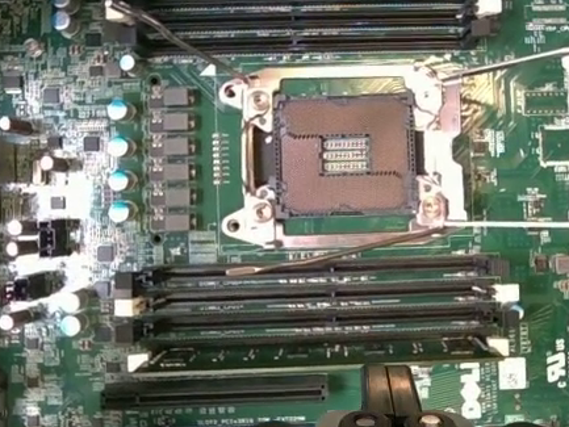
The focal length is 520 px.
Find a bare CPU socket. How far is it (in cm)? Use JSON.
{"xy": [347, 155], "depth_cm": 22.0}
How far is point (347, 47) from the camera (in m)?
0.221
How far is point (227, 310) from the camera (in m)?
0.217
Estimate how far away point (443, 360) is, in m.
0.192
